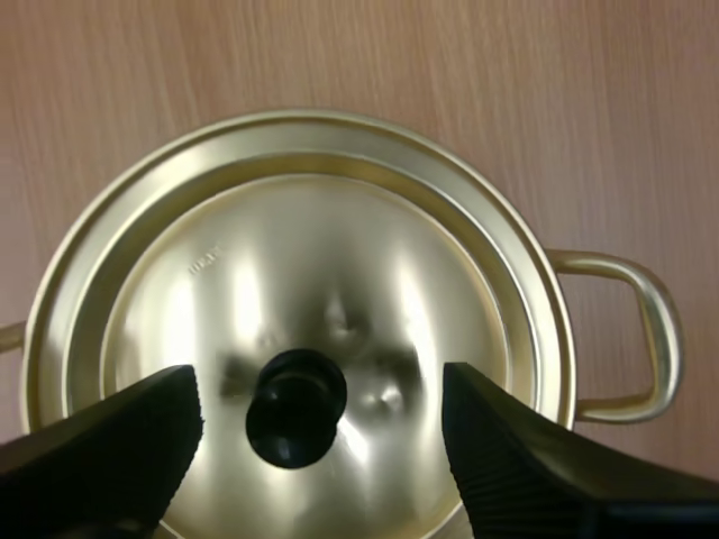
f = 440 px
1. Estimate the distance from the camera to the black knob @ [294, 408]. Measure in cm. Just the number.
11.3
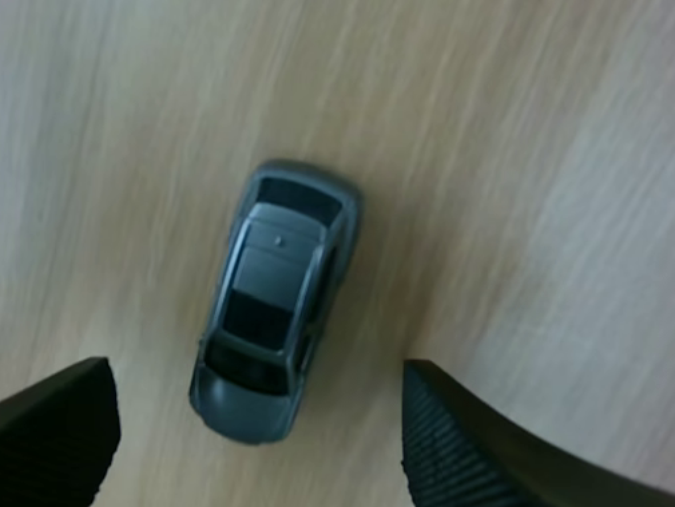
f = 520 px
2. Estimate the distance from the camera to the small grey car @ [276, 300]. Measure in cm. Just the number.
10.7
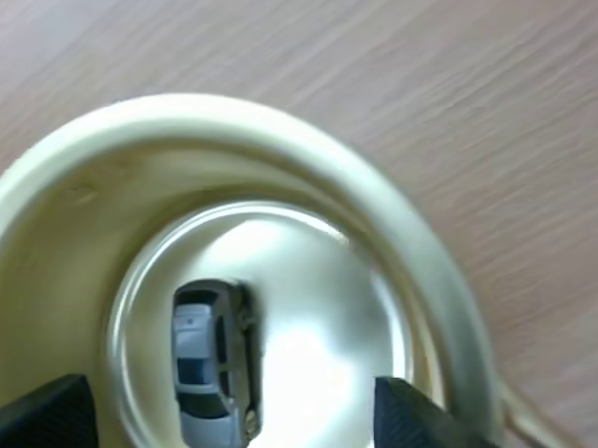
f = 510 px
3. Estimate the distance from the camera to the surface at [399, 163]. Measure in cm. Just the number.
18.0
